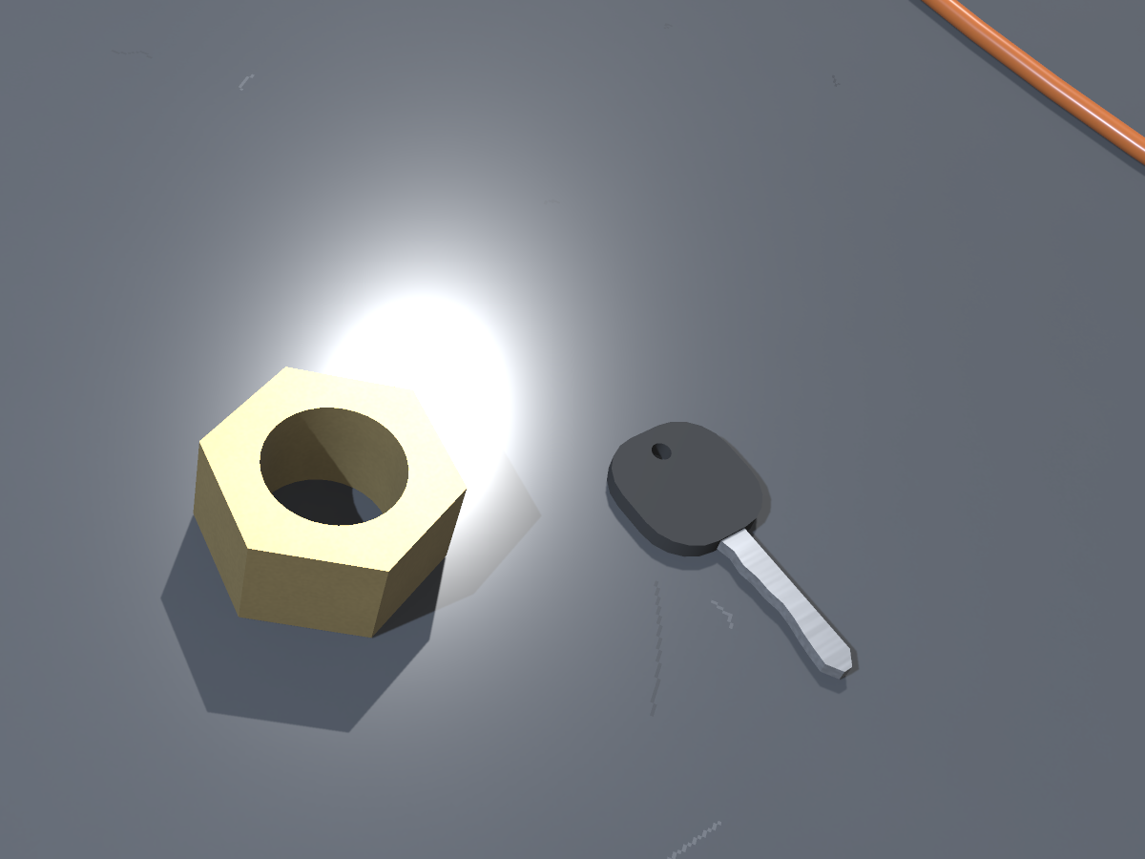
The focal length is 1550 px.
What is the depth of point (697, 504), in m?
0.291
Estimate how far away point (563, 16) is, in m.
0.385
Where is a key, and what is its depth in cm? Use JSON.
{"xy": [712, 517], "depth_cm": 29.0}
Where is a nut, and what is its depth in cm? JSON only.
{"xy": [338, 448], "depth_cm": 27.2}
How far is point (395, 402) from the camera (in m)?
0.267
